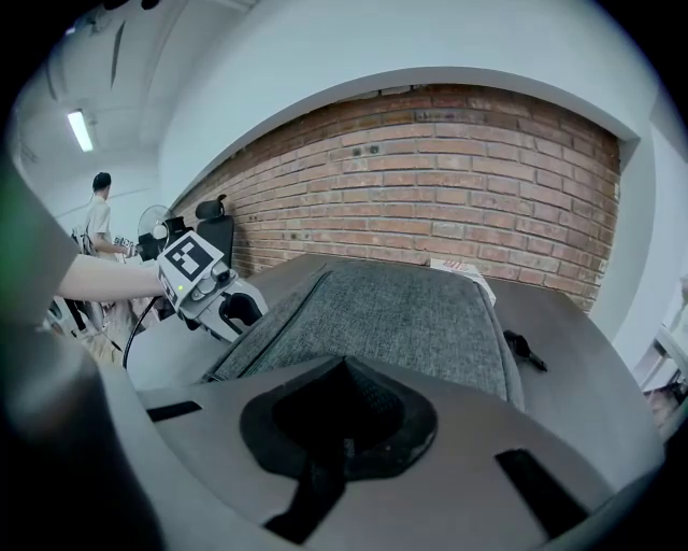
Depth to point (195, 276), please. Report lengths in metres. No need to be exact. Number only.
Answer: 0.17
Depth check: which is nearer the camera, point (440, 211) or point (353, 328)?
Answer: point (353, 328)
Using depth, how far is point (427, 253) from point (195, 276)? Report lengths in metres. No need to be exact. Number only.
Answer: 0.66
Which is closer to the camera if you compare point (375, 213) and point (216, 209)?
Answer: point (375, 213)
